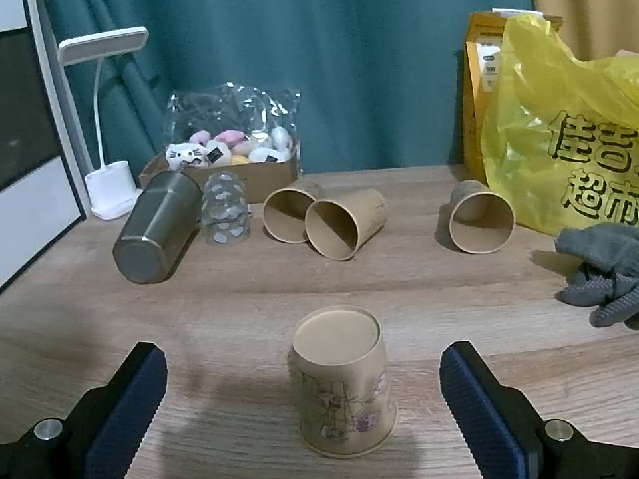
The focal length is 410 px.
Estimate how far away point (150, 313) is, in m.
0.42
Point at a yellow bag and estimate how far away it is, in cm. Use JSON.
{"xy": [610, 139], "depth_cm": 37.5}
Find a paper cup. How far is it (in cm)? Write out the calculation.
Location: (347, 409)
Edges: (298, 385), (389, 377)
Size in the image = √((389 - 298)² + (385 - 377)²) = 91 px
Physical size ≈ 5.5 cm
Depth = focal length × physical size / size in the image = 410 × 5.5 / 91 = 24.8 cm
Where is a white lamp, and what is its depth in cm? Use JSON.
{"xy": [110, 187], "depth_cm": 68.8}
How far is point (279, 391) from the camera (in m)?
0.31
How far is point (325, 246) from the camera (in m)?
0.49
